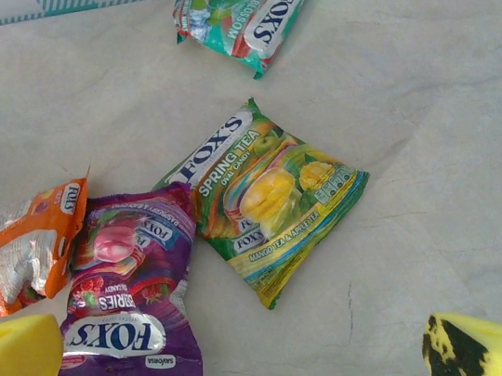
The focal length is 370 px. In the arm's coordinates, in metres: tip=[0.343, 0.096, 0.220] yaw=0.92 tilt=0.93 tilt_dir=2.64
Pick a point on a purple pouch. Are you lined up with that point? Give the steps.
Purple pouch: at (133, 287)
Where the gripper would land if lowered straight down: (296, 360)
Offset right in the image ≈ -0.113 m
Offset up in the image ≈ 0.050 m
Image right, in the arm's axes = (cos(yaw), sin(yaw)) = (cos(0.92), sin(0.92)) = (0.606, 0.796)
Image up, in the arm's axes = (-sin(yaw), cos(yaw)) = (-0.796, 0.606)
Move = offset right × image right + offset up × image up = -0.113 × (0.606, 0.796) + 0.050 × (-0.796, 0.606) = (-0.108, -0.060) m
New position = tip + move = (0.343, 0.096) + (-0.108, -0.060) = (0.235, 0.036) m
Distance to move = √((-0.108)² + (-0.060)²) = 0.124 m
Lined up (within 0.02 m)? 0.124 ≥ 0.02, so no
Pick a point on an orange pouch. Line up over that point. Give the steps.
Orange pouch: at (12, 249)
Where the gripper would land if lowered straight down: (296, 360)
Offset right in the image ≈ -0.226 m
Offset up in the image ≈ 0.087 m
Image right, in the arm's axes = (cos(yaw), sin(yaw)) = (cos(0.92), sin(0.92)) = (0.606, 0.796)
Image up, in the arm's axes = (-sin(yaw), cos(yaw)) = (-0.796, 0.606)
Move = offset right × image right + offset up × image up = -0.226 × (0.606, 0.796) + 0.087 × (-0.796, 0.606) = (-0.206, -0.127) m
New position = tip + move = (0.343, 0.096) + (-0.206, -0.127) = (0.137, -0.031) m
Distance to move = √((-0.206)² + (-0.127)²) = 0.242 m
Lined up before moving (within 0.02 m)? 0.242 ≥ 0.02, so no
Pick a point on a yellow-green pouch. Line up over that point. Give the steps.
Yellow-green pouch: at (269, 199)
Where the gripper would land if lowered straight down: (296, 360)
Offset right in the image ≈ -0.011 m
Offset up in the image ≈ 0.119 m
Image right, in the arm's axes = (cos(yaw), sin(yaw)) = (cos(0.92), sin(0.92)) = (0.606, 0.796)
Image up, in the arm's axes = (-sin(yaw), cos(yaw)) = (-0.796, 0.606)
Move = offset right × image right + offset up × image up = -0.011 × (0.606, 0.796) + 0.119 × (-0.796, 0.606) = (-0.101, 0.063) m
New position = tip + move = (0.343, 0.096) + (-0.101, 0.063) = (0.242, 0.159) m
Distance to move = √((-0.101)² + 0.063²) = 0.119 m
Lined up before moving (within 0.02 m)? 0.119 ≥ 0.02, so no
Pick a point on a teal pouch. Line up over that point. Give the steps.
Teal pouch: at (244, 13)
Where the gripper would land if lowered straight down: (296, 360)
Offset right in the image ≈ -0.025 m
Offset up in the image ≈ 0.334 m
Image right, in the arm's axes = (cos(yaw), sin(yaw)) = (cos(0.92), sin(0.92)) = (0.606, 0.796)
Image up, in the arm's axes = (-sin(yaw), cos(yaw)) = (-0.796, 0.606)
Move = offset right × image right + offset up × image up = -0.025 × (0.606, 0.796) + 0.334 × (-0.796, 0.606) = (-0.281, 0.183) m
New position = tip + move = (0.343, 0.096) + (-0.281, 0.183) = (0.062, 0.279) m
Distance to move = √((-0.281)² + 0.183²) = 0.335 m
Lined up before moving (within 0.02 m)? 0.335 ≥ 0.02, so no
